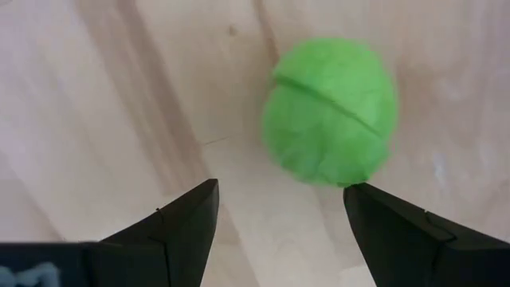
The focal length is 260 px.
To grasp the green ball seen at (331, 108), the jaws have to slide right.
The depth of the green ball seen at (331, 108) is 8 centimeters.
